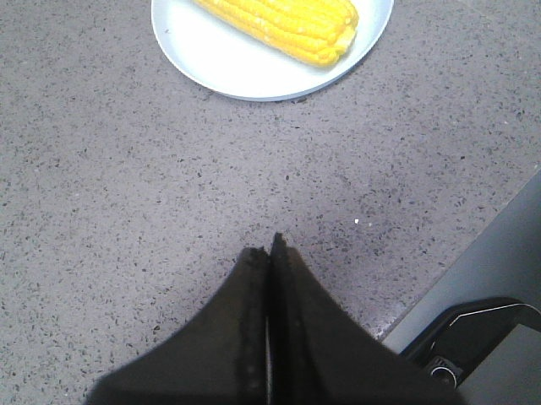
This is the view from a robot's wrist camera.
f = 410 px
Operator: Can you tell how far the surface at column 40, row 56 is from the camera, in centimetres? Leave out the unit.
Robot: 34.4
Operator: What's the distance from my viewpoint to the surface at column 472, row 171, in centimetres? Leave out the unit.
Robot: 27.0
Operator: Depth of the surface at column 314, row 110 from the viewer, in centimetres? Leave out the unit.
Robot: 29.8
